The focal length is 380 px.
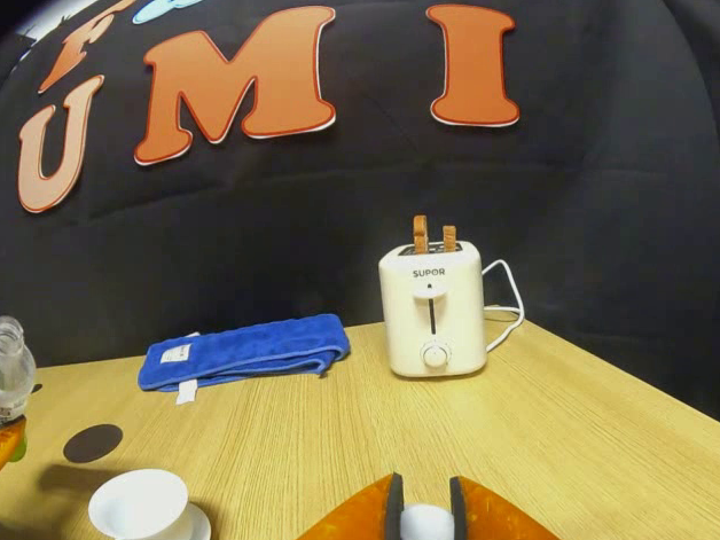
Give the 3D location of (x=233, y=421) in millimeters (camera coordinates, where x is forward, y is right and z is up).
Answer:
(387, -158, -195)

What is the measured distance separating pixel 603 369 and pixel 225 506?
445mm

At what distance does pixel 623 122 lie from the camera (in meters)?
0.554

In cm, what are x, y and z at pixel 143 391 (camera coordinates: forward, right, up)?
(49.7, -36.1, -20.3)

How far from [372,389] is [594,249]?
54.0cm

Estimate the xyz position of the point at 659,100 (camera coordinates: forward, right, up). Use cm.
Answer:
(50.1, 58.4, 44.3)

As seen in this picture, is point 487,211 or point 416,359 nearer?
point 416,359

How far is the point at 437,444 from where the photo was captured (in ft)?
0.947

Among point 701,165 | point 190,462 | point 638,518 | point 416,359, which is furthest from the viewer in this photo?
point 701,165

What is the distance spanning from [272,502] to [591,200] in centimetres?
75.3

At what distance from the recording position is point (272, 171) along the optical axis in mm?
623

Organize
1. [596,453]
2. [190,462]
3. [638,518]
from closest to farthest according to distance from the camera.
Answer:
1. [638,518]
2. [596,453]
3. [190,462]

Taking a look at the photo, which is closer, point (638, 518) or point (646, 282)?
point (638, 518)

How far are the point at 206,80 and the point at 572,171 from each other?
2.390 ft

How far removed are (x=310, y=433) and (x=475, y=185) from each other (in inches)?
21.29

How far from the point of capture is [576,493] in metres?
0.178

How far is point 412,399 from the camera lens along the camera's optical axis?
392mm

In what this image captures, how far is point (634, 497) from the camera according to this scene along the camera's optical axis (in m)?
0.152

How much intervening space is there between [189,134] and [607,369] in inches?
30.93

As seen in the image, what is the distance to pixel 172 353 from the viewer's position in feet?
1.939

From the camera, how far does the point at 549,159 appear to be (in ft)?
2.033

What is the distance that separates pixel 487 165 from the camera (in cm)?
62.9

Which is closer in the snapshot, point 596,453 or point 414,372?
point 596,453
